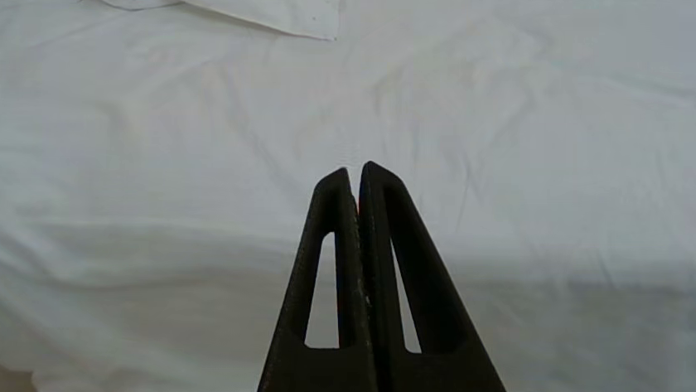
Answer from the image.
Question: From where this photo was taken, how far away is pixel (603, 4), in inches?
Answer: approx. 23.2 in

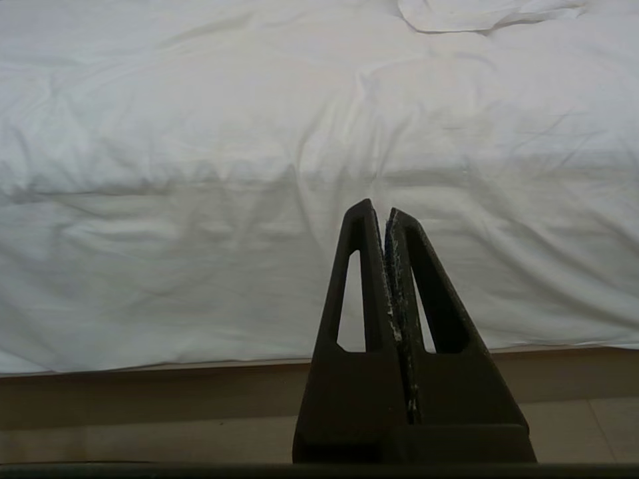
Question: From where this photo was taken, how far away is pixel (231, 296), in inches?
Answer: approx. 16.9 in

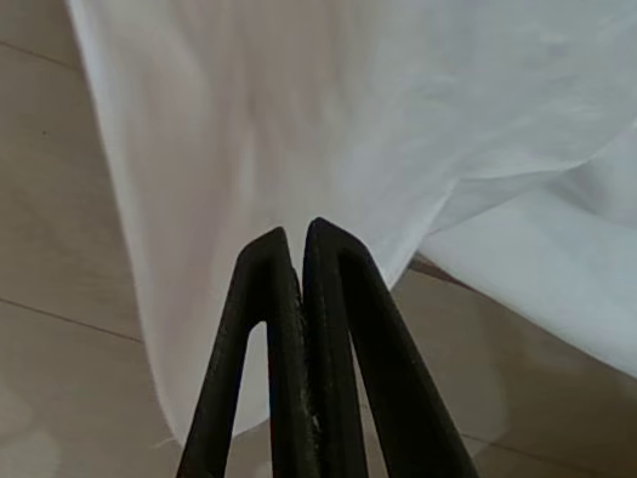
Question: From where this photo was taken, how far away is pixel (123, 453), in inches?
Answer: approx. 22.9 in

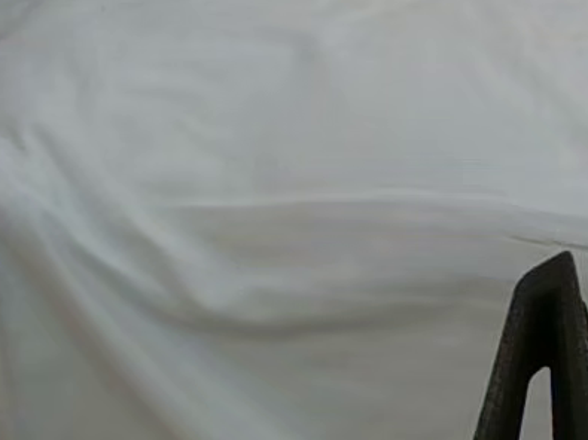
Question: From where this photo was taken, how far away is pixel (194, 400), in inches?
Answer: approx. 17.5 in

